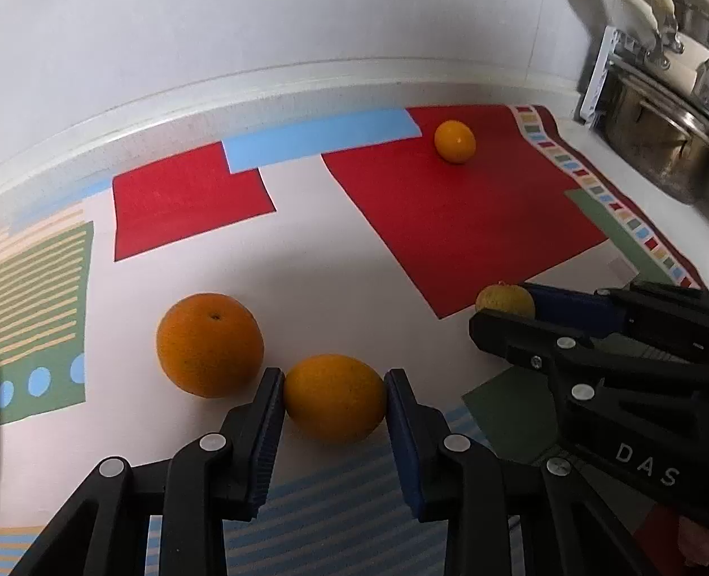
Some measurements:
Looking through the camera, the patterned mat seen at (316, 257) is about eighteen centimetres away.
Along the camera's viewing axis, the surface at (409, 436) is eight centimetres out.
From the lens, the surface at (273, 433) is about nine centimetres away.
